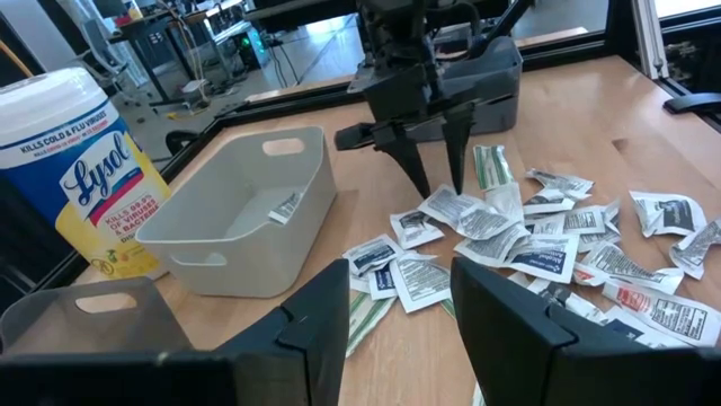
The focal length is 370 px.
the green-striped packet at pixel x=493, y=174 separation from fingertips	319 mm
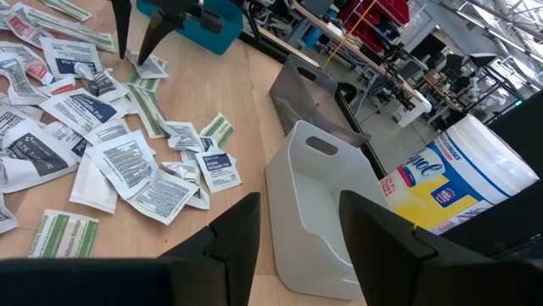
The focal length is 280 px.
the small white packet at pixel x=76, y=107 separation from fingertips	251 mm
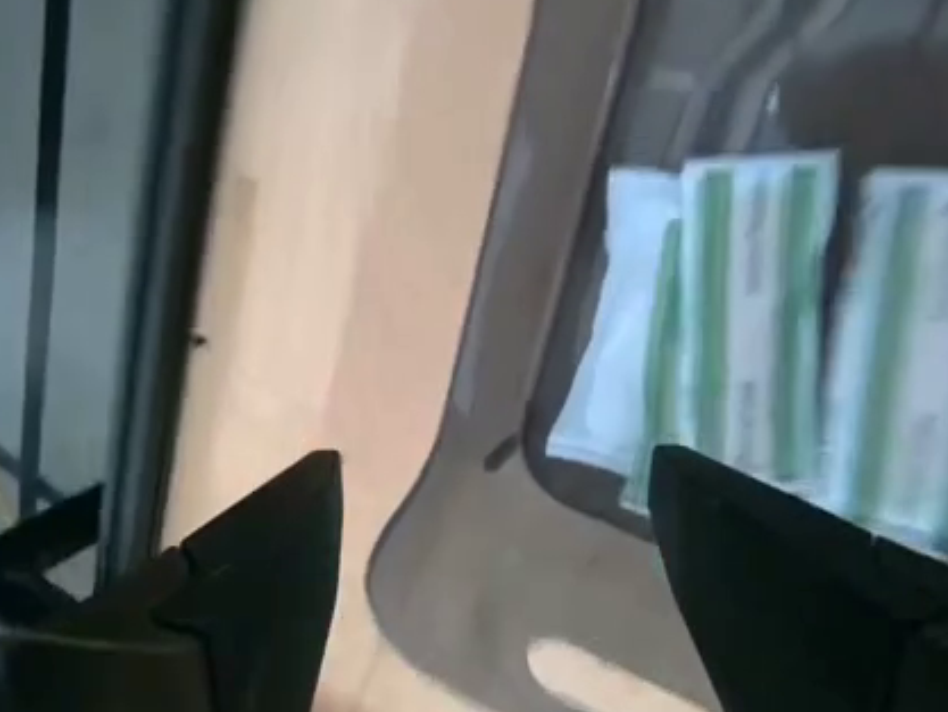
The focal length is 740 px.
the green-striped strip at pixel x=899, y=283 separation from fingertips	126 mm
